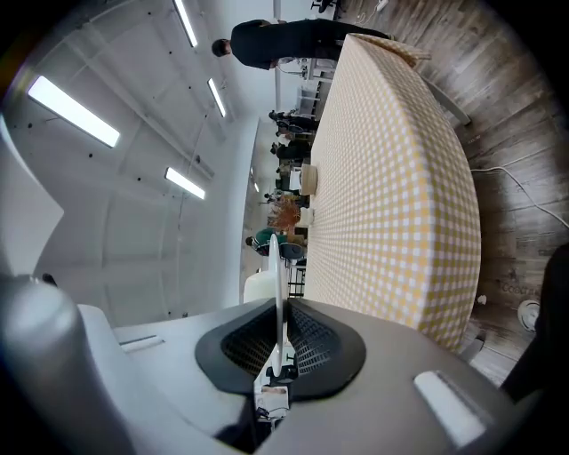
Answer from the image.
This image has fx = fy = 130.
How far away from the viewer does the table at (382, 179) sit?

0.20m

